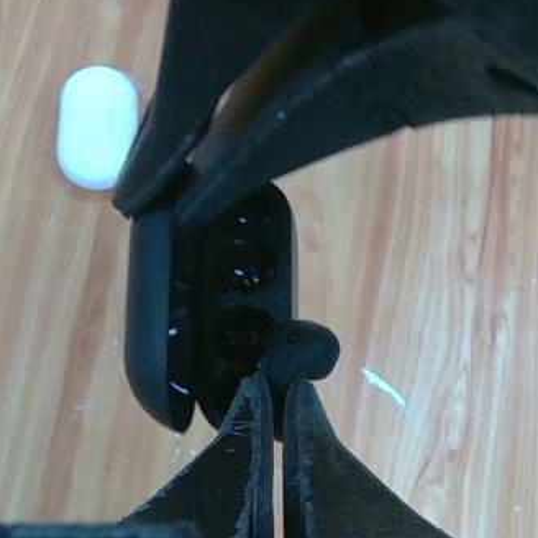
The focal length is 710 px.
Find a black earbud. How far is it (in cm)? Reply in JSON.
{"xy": [300, 350], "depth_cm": 15.5}
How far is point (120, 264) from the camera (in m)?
0.369
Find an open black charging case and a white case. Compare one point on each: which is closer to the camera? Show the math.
Open black charging case: pixel (209, 307), depth ≈ 17.0 cm
White case: pixel (99, 125), depth ≈ 36.3 cm
Compare the depths: 17.0 < 36.3
Closer: open black charging case
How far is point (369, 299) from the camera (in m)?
0.374
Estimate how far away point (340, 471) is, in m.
0.095
